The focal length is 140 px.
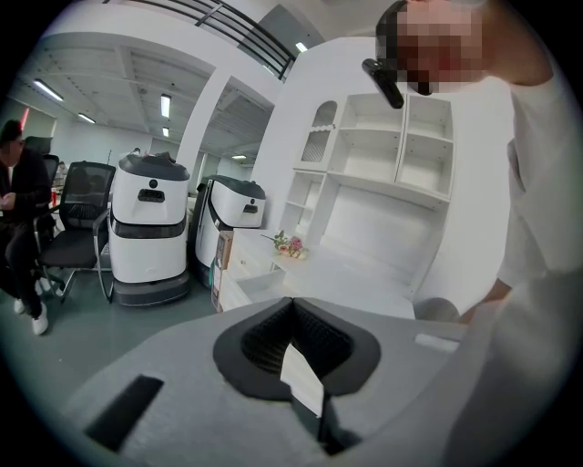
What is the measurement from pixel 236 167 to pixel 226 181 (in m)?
6.272

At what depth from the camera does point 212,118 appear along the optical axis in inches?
94.25

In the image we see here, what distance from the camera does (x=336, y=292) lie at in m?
0.467

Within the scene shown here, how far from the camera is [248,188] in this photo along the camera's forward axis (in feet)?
3.809

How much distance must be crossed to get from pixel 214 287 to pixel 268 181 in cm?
126.0

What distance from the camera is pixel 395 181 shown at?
572mm

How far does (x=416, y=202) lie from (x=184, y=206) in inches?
60.79

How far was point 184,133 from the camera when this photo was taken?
107.7 cm

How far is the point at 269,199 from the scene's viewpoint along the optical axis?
1551 mm

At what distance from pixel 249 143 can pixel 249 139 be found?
0.419 m

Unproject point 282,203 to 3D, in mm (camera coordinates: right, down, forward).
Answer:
(-88, -278, 1403)

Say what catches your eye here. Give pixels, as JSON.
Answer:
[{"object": "office chair", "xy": [76, 210]}]

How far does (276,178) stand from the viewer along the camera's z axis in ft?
4.882

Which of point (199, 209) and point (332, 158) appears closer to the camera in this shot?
point (332, 158)

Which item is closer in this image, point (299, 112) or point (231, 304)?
point (231, 304)

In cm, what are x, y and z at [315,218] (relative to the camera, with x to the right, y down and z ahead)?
(16.1, -8.1, 90.1)

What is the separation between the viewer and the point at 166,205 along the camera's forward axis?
694 millimetres

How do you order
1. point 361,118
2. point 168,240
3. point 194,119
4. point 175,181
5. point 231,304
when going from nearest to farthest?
1. point 231,304
2. point 175,181
3. point 168,240
4. point 361,118
5. point 194,119
